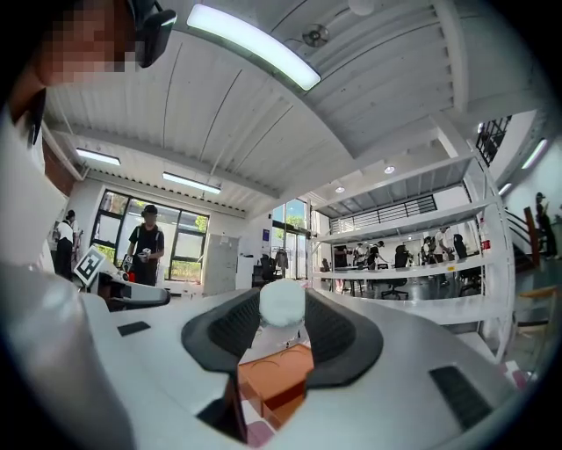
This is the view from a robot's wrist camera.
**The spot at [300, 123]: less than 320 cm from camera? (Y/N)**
Y

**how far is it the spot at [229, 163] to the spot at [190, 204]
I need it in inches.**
89.8 in

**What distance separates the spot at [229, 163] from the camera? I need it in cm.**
231.6 cm

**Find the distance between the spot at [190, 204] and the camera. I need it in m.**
3.591 m

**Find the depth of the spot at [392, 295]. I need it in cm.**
227.9 cm

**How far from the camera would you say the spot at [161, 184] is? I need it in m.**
2.832 m

